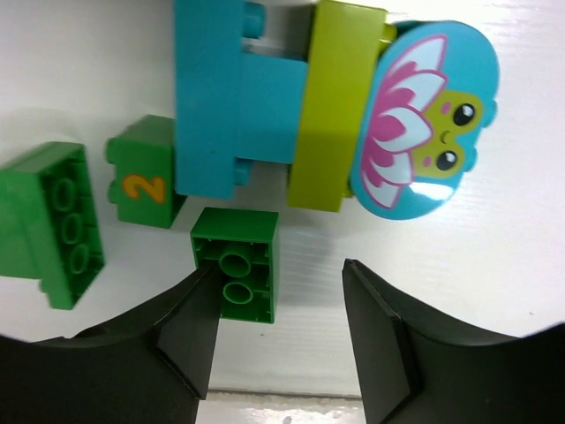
Input: When laying out callouts, which side of the green brick at column 146, row 199, right or left, is farther from the gripper?
Output: left
Input: Suppose the image were accidentally flipped top-to-bottom. On which side of centre would the green brick at column 146, row 199 then be, left or right?
Output: left
